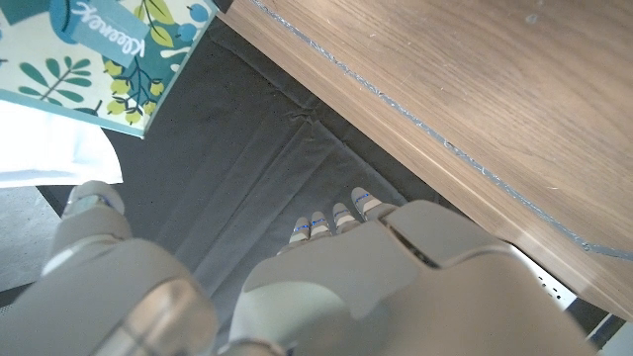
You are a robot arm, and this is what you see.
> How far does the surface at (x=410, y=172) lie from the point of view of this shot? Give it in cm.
54.0
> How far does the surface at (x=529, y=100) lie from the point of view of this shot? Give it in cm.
15.0
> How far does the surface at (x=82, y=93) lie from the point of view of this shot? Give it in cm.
14.8
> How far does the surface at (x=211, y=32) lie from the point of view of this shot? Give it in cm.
67.7
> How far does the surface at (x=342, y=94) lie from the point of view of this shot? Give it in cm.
42.0
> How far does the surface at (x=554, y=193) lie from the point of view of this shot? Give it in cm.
21.2
